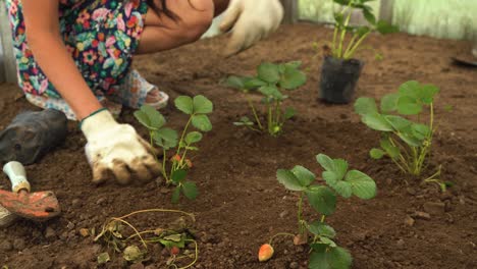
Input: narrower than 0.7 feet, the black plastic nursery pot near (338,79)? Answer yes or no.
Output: Yes.
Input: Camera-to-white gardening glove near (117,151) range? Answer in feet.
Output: 6 feet.
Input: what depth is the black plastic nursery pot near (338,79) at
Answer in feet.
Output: 8 feet.
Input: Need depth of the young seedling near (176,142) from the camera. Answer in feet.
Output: 6 feet.
